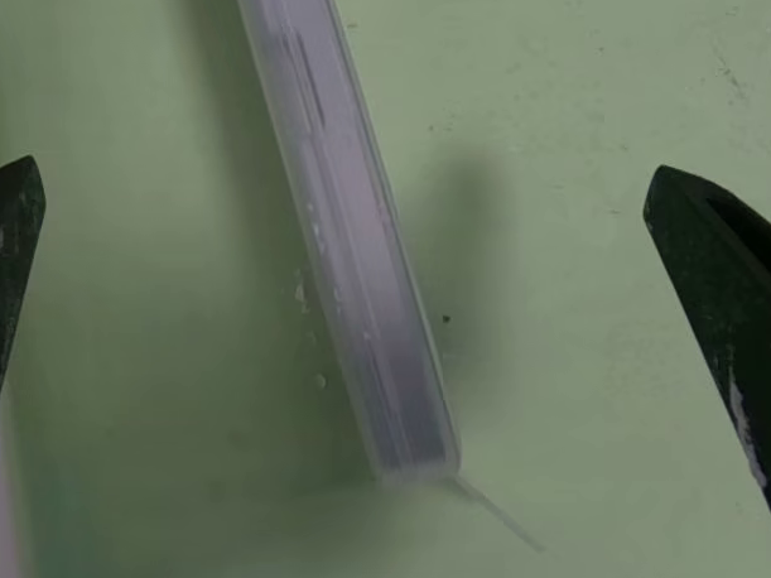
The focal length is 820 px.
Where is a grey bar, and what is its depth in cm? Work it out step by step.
Position in the image: (327, 147)
Endpoints: (282, 152), (370, 127)
Apparent size = √((370 - 282)² + (152 - 127)²) = 91 px
Physical size ≈ 1.5 cm
Distance from the camera = focal length · physical size / apparent size = 820 · 1.5 / 91 = 13.5 cm
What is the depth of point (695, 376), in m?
0.160
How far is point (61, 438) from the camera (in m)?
0.163
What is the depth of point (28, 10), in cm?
17.6
